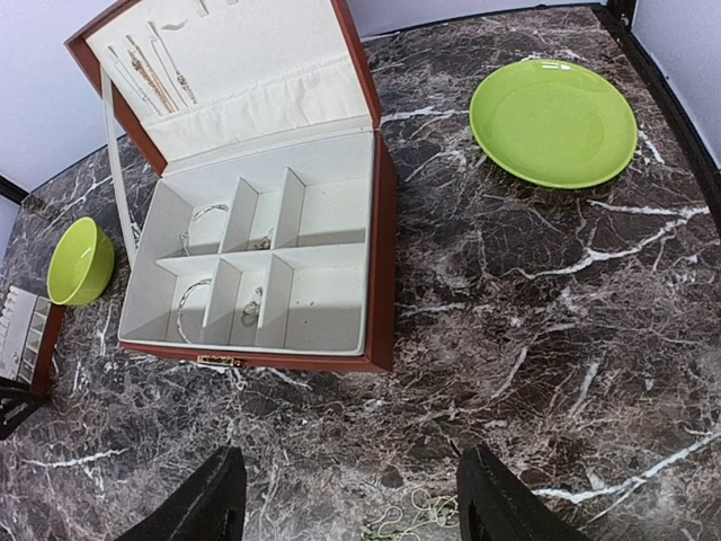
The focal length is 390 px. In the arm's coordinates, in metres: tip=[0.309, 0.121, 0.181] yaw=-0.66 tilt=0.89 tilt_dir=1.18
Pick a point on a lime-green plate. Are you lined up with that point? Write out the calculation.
Lime-green plate: at (552, 123)
Going straight down, the gripper lands at: (430, 439)
Error right in the picture ≈ 0.134 m
Error up in the picture ≈ 0.242 m
Picture right, in the arm's axes = (cos(yaw), sin(yaw)) = (cos(-0.66), sin(-0.66)) = (0.790, -0.613)
Picture up, in the arm's axes = (-sin(yaw), cos(yaw)) = (0.613, 0.790)
Move = error right × picture right + error up × picture up = 0.134 × (0.790, -0.613) + 0.242 × (0.613, 0.790) = (0.254, 0.109) m
Target = tip + move = (0.309, 0.121) + (0.254, 0.109) = (0.563, 0.230) m
Distance to move = √(0.254² + 0.109²) = 0.276 m
Lined up (within 0.02 m)? 0.276 ≥ 0.02, so no
